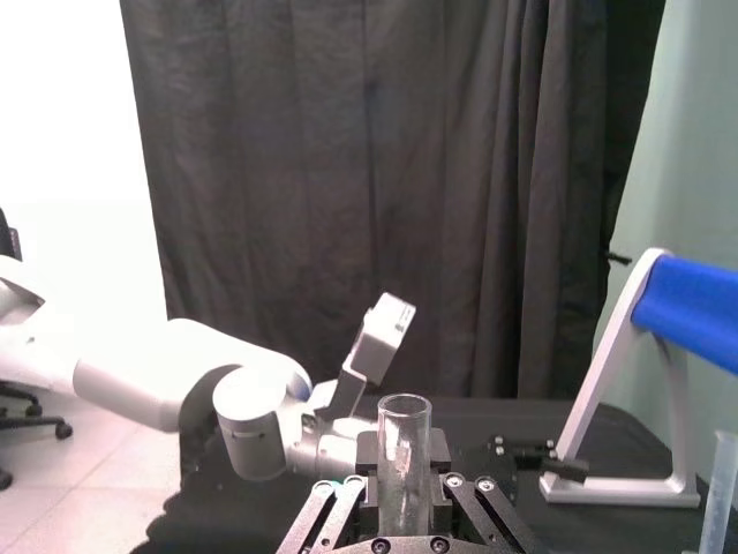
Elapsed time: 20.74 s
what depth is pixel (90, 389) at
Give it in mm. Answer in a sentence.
It's roughly 397 millimetres from the lens.

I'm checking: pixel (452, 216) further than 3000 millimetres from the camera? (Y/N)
N

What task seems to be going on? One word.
Gripping

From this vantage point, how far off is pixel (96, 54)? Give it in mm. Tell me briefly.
Depth: 1810 millimetres.

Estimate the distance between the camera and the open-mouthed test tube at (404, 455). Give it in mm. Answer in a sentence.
I'd estimate 145 millimetres.

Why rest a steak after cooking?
Resting lets the meat hold on to more of its juices when it is cut.

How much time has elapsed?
The elapsed time is 20.74 s.

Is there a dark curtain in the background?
Yes, a dark curtain hangs in the background.

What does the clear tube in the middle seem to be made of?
It seems to be made of glass.

